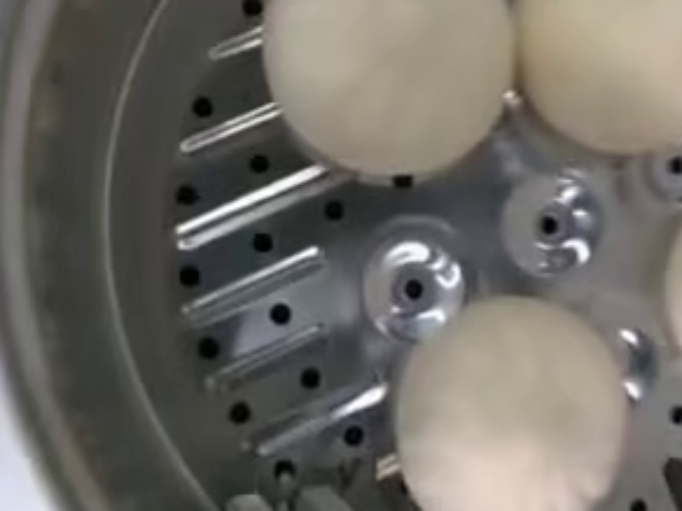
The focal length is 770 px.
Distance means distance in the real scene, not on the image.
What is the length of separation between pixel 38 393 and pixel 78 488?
2.3 centimetres

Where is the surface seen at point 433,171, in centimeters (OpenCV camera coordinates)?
(3.2, -2.8, 25.6)

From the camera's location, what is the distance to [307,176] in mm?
256

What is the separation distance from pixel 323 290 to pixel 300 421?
0.043 meters

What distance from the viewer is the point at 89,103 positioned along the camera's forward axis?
0.225 meters

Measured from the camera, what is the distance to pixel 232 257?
10.01 inches

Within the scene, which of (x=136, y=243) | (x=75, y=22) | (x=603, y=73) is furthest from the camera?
(x=136, y=243)

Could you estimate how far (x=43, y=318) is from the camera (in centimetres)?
19.3

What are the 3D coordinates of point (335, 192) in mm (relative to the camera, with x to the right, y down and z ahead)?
(-1, -20, 256)

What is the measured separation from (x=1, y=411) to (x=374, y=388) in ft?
0.739

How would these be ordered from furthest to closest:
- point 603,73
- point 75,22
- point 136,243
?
point 136,243, point 603,73, point 75,22

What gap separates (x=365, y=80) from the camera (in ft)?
0.728

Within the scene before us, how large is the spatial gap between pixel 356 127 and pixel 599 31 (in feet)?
0.253

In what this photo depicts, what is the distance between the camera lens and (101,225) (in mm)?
238

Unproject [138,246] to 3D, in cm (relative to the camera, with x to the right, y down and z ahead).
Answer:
(-6.0, -0.2, 24.9)

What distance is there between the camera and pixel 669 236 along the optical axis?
0.254m

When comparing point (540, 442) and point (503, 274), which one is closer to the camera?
point (540, 442)

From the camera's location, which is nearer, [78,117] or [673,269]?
[78,117]

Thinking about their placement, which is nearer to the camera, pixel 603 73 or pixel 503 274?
pixel 603 73

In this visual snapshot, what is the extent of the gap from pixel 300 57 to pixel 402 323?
0.089 meters

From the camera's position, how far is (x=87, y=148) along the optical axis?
22.7 cm

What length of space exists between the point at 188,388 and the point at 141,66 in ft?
0.325

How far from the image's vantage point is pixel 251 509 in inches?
6.79
